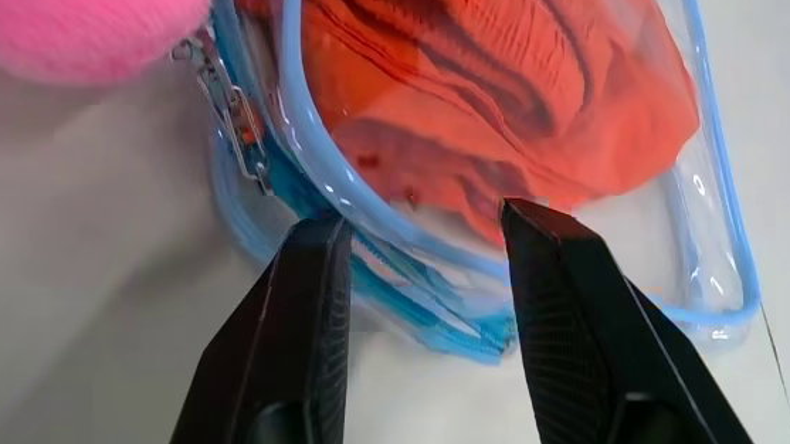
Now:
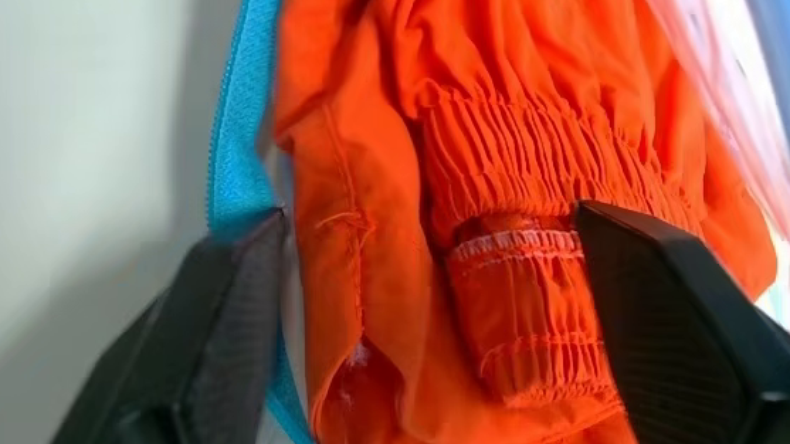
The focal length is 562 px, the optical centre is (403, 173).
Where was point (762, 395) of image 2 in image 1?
on the gripper
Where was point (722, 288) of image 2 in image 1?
on the gripper
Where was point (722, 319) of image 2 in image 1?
on the gripper
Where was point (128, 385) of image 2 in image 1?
on the gripper
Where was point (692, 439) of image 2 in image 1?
on the gripper
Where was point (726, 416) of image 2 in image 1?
on the gripper
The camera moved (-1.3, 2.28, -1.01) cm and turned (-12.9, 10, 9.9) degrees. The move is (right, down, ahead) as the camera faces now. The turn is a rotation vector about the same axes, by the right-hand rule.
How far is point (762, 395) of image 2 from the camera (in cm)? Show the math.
Same point in image 1: it moves with the camera, so can't triangulate
Depth ≈ 5.8 cm
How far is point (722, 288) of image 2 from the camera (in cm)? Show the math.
Same point in image 1: it moves with the camera, so can't triangulate
Depth ≈ 6.9 cm
